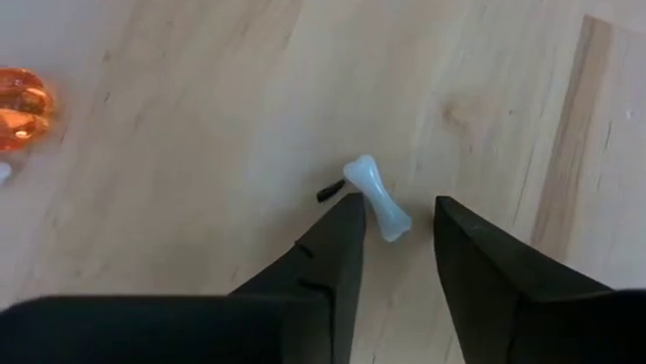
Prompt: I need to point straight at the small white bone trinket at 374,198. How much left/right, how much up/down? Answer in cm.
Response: 0.9 left, 0.8 up

